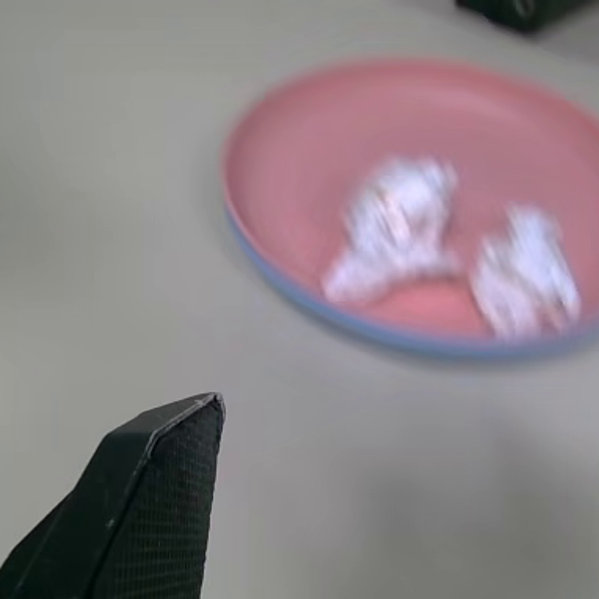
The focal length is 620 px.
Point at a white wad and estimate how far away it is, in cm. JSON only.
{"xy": [524, 286], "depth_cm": 25.3}
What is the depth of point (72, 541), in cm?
6.1
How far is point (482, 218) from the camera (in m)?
0.302
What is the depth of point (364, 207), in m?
0.280
